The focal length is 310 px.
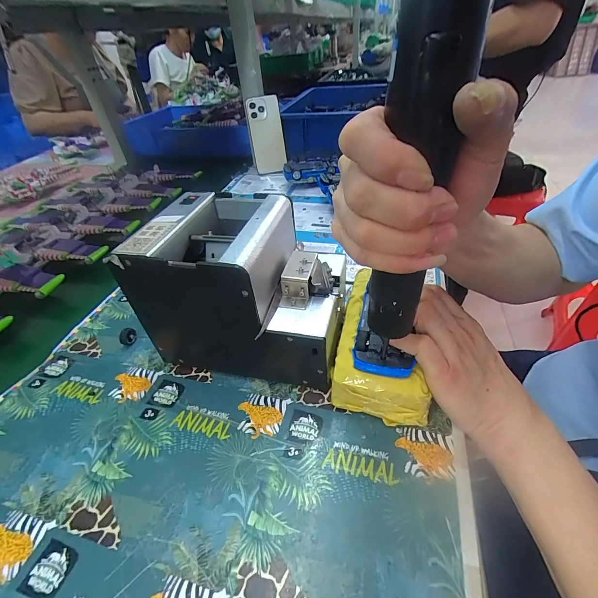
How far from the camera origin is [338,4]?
1.579m

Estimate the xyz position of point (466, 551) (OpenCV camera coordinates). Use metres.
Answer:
(0.111, 0.168, 0.205)

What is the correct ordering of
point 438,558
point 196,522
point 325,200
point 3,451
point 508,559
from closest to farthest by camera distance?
point 438,558
point 196,522
point 3,451
point 508,559
point 325,200

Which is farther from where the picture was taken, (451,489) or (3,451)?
(3,451)

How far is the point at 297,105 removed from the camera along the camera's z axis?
2.874 ft

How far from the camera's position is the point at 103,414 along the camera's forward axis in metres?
0.302

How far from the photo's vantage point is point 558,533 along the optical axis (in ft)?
0.665

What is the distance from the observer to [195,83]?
1.679 m

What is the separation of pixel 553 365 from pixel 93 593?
0.582 metres

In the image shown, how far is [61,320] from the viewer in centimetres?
47.7

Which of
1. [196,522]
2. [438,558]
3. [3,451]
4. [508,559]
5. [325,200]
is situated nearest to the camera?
[438,558]

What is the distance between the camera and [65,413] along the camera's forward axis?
1.002 feet

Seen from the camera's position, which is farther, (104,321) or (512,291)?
(104,321)

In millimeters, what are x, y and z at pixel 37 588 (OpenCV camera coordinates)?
(-176, 195, 208)

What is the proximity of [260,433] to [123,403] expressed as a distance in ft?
0.477

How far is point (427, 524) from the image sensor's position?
0.218 metres

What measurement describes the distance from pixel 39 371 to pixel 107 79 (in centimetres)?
192.3

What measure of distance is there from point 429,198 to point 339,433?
8.16 inches

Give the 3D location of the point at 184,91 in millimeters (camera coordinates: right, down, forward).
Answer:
(-615, -1115, 1661)

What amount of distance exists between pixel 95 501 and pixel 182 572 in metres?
0.094

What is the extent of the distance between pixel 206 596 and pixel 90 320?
34.3cm

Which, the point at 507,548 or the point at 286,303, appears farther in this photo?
the point at 507,548

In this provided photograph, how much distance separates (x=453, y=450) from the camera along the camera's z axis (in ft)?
0.829
